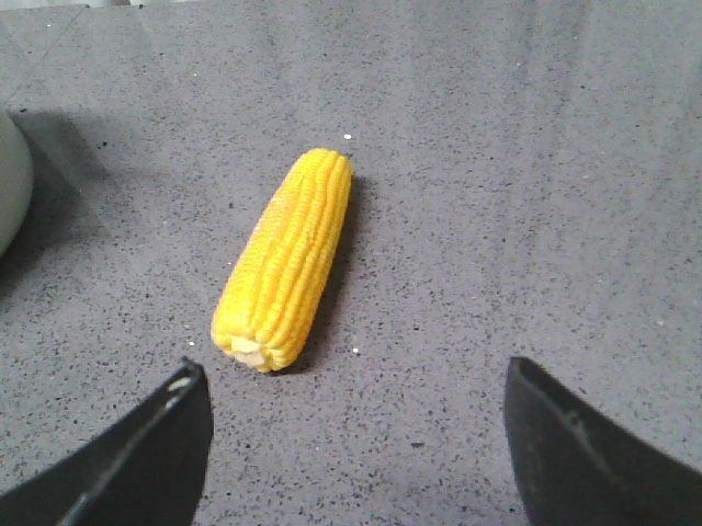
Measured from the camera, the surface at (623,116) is 16.1 inches away.
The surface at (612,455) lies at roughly 3.0 inches from the camera.
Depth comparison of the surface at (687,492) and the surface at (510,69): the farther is the surface at (510,69).
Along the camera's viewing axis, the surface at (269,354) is 11.0 inches out.
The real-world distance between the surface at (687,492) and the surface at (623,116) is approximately 15.7 inches.
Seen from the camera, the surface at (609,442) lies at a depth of 3.2 inches.
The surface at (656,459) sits 3.0 inches from the camera.
